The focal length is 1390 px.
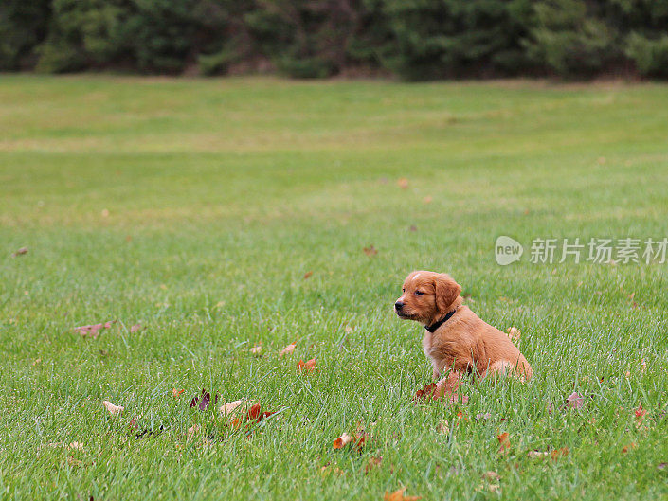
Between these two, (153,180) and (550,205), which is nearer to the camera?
(550,205)

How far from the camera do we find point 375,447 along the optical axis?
18.3 ft

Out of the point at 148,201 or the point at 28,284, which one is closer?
the point at 28,284

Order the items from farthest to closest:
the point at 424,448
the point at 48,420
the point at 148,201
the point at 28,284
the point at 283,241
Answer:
the point at 148,201, the point at 283,241, the point at 28,284, the point at 48,420, the point at 424,448

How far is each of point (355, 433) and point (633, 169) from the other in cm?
2306

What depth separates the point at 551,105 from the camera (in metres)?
59.6

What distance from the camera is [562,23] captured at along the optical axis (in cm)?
7076

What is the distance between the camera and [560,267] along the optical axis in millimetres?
12129

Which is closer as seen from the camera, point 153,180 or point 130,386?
point 130,386

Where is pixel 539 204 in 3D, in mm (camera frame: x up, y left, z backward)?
(695, -3078, -20799)

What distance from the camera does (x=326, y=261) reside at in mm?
13914

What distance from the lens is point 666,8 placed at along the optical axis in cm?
6609

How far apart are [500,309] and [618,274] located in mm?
1989

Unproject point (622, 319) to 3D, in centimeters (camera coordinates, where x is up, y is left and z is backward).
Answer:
(-43, -177, -856)

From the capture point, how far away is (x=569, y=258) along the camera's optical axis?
1301cm

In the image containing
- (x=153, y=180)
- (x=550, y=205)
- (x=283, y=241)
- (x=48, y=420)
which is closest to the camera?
(x=48, y=420)

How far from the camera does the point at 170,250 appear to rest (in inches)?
670

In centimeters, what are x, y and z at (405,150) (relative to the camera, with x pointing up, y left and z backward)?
(324, -229, -4480)

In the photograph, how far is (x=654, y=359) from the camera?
695 centimetres

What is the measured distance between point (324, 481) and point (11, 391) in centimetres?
287

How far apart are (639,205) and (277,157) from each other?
24485mm

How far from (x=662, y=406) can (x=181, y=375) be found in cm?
288

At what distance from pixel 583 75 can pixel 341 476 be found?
231ft
